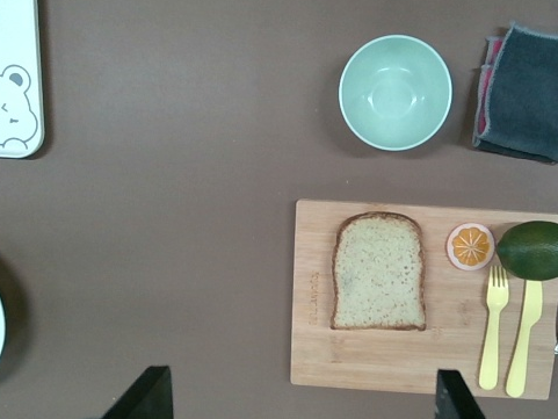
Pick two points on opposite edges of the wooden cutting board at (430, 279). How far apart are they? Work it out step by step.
Physical span ≈ 23.8 cm
Edges: (424, 393), (434, 207)
Span in the image = √((434 - 424)² + (393 - 207)²) = 186 px
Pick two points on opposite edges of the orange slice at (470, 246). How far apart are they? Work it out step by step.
Physical span ≈ 5.6 cm
Edges: (470, 223), (470, 269)
Span in the image = 269 - 223 = 46 px
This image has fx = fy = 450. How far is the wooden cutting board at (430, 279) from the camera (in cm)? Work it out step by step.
Distance from the camera = focal length × physical span / span in the image = 450 × 23.8 / 186 = 57.6 cm
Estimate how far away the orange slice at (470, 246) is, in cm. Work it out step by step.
Distance from the camera = focal length × physical span / span in the image = 450 × 5.6 / 46 = 54.8 cm
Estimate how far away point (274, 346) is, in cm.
58.0
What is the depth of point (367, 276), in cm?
54.5
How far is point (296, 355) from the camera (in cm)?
56.8
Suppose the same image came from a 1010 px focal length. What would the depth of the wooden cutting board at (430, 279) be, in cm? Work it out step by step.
Distance from the camera = focal length × physical span / span in the image = 1010 × 23.8 / 186 = 129.2 cm
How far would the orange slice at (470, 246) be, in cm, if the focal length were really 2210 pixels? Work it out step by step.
Distance from the camera = focal length × physical span / span in the image = 2210 × 5.6 / 46 = 269.0 cm
